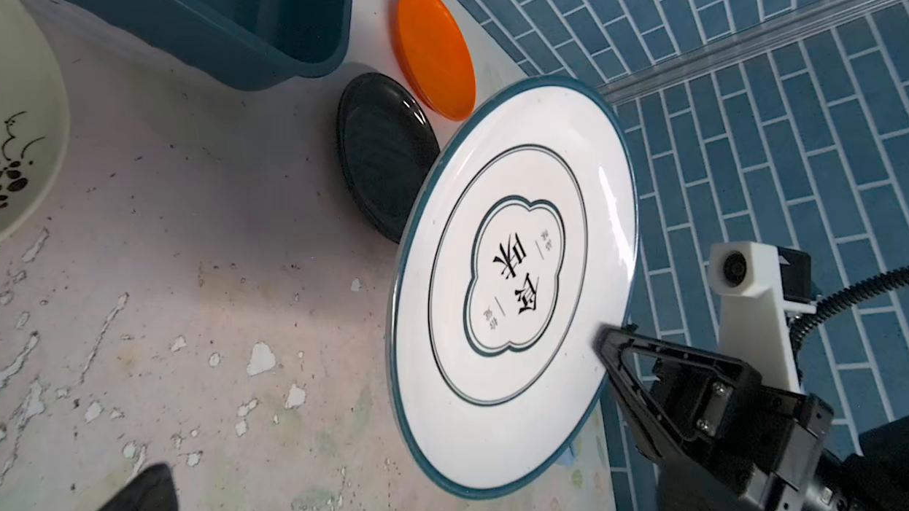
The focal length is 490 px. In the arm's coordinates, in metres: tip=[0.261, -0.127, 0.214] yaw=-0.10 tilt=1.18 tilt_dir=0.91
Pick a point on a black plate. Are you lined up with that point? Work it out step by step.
Black plate: pixel (387, 143)
Going straight down, the gripper lands at: (17, 465)
Gap right in the image ≈ 0.214 m
Gap up in the image ≈ 0.239 m
Image right, in the arm's axes = (cos(yaw), sin(yaw)) = (cos(-0.10), sin(-0.10)) = (0.995, -0.100)
Image up, in the arm's axes = (-sin(yaw), cos(yaw)) = (0.100, 0.995)
Move = gap right × image right + gap up × image up = 0.214 × (0.995, -0.100) + 0.239 × (0.100, 0.995) = (0.237, 0.216) m
New position = tip + move = (0.261, -0.127) + (0.237, 0.216) = (0.498, 0.089) m
Distance to move = √(0.237² + 0.216²) = 0.321 m
Lined up (within 0.02 m)? 0.321 ≥ 0.02, so no
